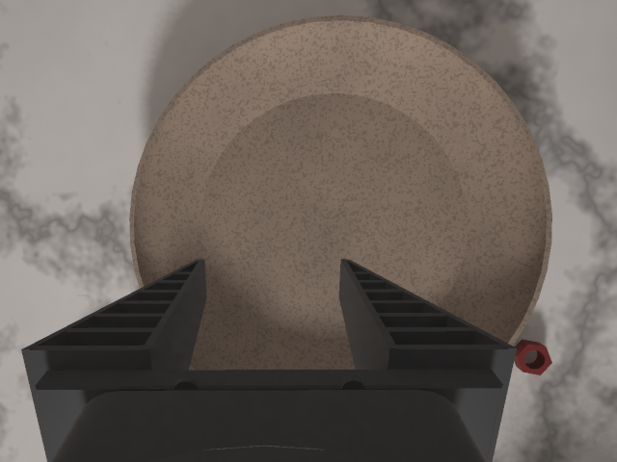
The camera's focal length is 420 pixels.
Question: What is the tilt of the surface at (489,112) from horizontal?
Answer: 45 deg

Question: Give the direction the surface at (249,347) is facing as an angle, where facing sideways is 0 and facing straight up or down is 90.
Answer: 65 deg

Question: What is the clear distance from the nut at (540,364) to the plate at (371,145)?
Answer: 2.3 centimetres

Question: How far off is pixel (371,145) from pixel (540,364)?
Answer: 15.1 centimetres

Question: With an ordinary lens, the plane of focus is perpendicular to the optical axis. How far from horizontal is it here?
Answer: 4 deg

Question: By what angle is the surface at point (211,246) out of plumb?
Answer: 90 deg

